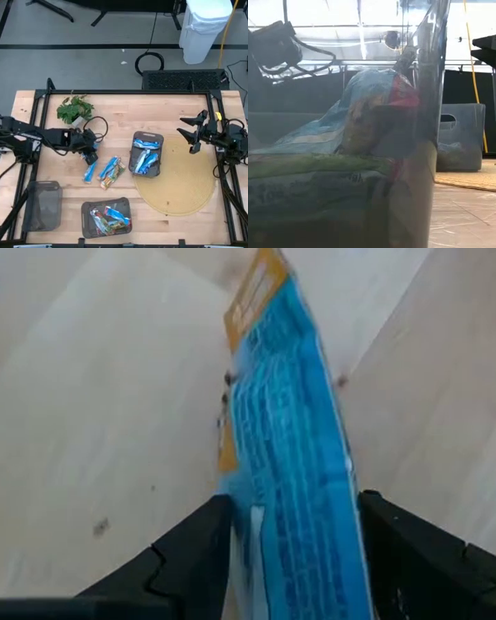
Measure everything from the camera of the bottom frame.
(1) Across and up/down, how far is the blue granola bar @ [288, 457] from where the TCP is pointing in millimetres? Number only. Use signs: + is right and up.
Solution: [-2, +19]
